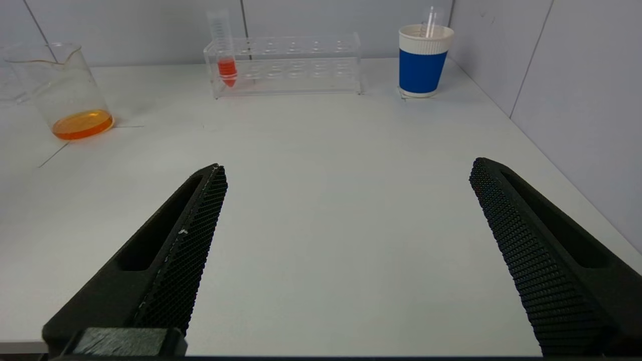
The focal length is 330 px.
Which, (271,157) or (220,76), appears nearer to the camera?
(271,157)

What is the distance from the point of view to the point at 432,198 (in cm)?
32.1

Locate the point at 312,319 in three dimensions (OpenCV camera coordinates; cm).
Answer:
(-0.8, 9.3, 22.5)

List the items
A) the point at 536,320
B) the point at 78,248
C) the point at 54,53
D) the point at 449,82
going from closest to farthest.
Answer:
the point at 536,320 < the point at 78,248 < the point at 54,53 < the point at 449,82

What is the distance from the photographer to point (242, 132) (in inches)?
16.99

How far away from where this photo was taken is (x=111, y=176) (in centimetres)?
36.4

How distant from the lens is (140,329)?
0.210ft

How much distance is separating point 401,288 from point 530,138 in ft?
0.935

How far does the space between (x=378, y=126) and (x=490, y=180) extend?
1.116 ft

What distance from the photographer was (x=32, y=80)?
0.384 meters

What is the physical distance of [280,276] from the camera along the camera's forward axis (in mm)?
255

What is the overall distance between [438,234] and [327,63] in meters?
0.416

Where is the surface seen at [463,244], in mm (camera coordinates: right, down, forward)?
(118, 50, 274)

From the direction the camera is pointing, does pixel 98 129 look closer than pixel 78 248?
No

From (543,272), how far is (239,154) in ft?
1.164

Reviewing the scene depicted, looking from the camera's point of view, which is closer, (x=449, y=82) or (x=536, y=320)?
(x=536, y=320)

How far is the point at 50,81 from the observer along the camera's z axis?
0.387 metres

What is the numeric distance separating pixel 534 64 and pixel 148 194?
0.461 meters

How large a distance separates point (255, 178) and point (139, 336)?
0.970 ft

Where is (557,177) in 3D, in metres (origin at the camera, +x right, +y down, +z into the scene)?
(0.247, -0.008, 0.342)

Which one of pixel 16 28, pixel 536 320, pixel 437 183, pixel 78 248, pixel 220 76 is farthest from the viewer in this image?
pixel 16 28

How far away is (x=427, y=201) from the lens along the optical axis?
317 mm

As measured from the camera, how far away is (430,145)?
0.397 metres
